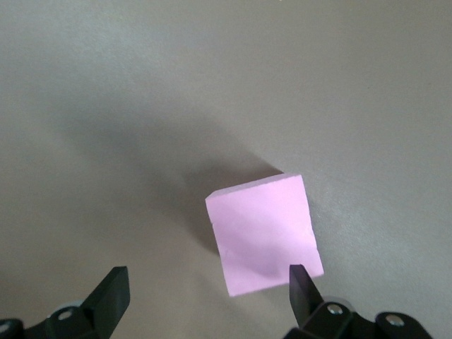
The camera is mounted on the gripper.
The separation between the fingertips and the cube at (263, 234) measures 4 centimeters.
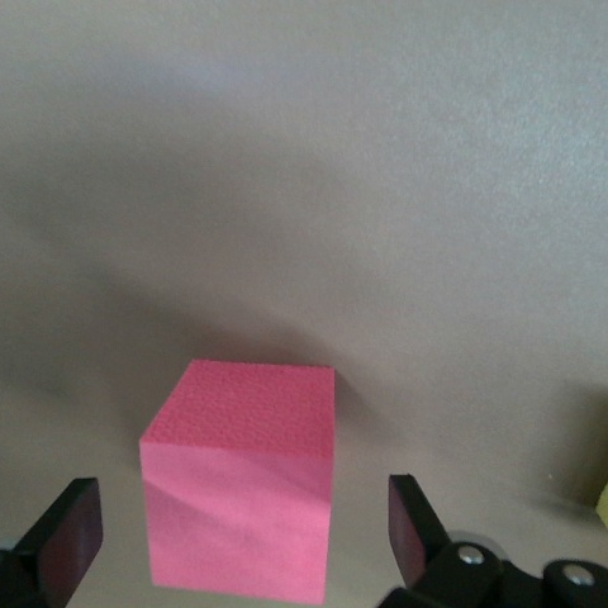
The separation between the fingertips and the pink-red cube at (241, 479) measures 2 centimeters.
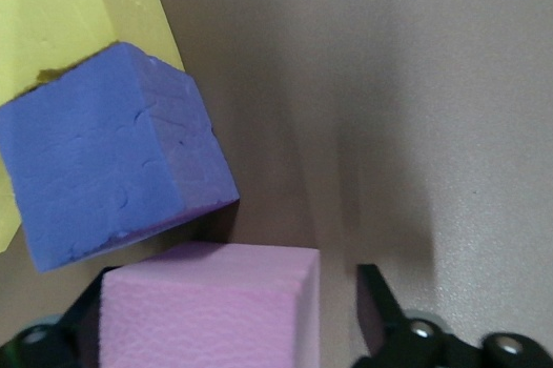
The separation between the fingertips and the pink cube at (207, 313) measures 5 centimeters.
